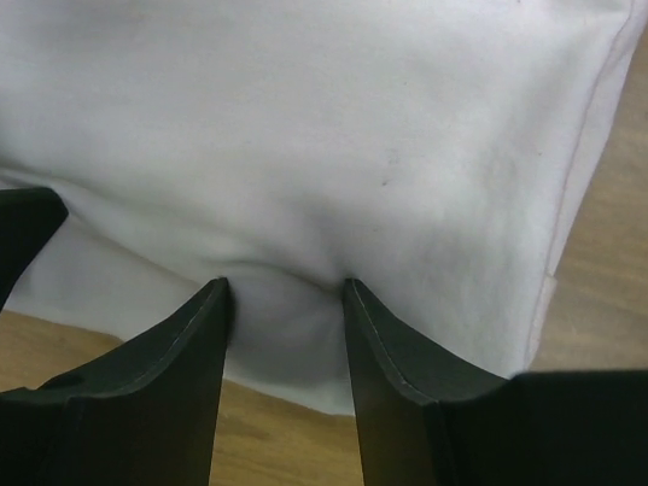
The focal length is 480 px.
distance the point at (425, 39) and the point at (91, 364)
Use centimetres. Digits only.
=> 10.8
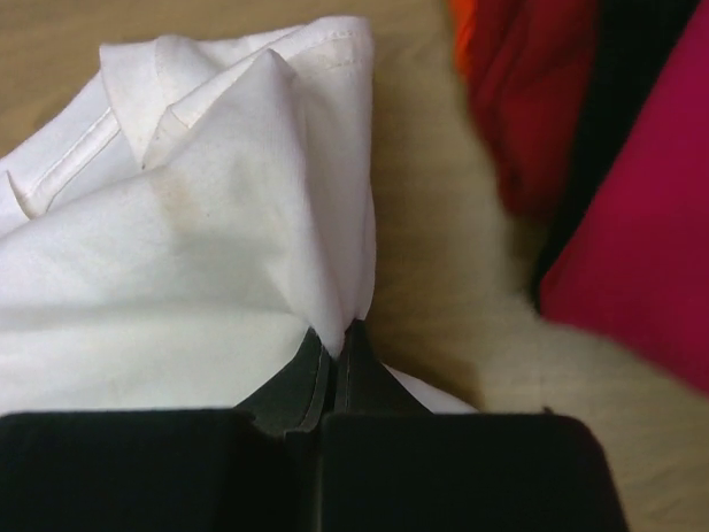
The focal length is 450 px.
distance the point at (645, 342) and the point at (267, 72)
Use centimetres. Digits only.
=> 12.3
